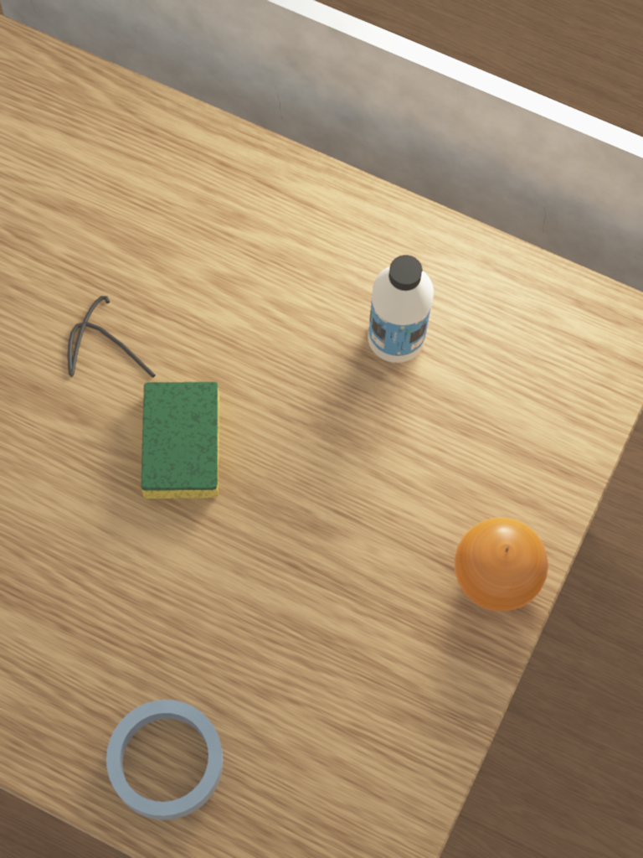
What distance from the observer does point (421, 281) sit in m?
1.397

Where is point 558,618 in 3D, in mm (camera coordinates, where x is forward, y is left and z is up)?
(2251, -346, -278)

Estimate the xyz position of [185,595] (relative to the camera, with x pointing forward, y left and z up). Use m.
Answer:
(1.401, 0.124, -0.151)

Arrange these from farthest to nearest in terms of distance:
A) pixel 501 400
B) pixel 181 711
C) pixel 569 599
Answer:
1. pixel 569 599
2. pixel 501 400
3. pixel 181 711

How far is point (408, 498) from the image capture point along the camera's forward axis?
4.727 ft

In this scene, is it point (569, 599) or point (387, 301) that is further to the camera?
point (569, 599)

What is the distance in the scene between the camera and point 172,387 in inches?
57.07

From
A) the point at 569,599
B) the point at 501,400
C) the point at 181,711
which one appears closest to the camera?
the point at 181,711

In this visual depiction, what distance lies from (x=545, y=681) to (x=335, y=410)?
2.914 feet

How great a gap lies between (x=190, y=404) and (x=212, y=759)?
13.07 inches

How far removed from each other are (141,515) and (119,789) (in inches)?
10.10

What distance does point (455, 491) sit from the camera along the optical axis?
4.738 ft

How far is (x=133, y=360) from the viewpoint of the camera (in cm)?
149.1

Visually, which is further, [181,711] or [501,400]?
[501,400]

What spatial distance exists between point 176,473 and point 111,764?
269mm

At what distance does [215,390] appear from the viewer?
1449mm

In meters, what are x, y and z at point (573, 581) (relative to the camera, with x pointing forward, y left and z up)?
(2.273, -0.373, -0.225)

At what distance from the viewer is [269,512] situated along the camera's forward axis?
1.433 metres

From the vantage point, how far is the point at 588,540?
229.8 centimetres

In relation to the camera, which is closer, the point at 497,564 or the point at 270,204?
the point at 497,564

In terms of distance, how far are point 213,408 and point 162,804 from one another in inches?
14.42

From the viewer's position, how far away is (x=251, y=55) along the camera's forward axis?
1604 millimetres

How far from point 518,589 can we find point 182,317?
1.413 feet
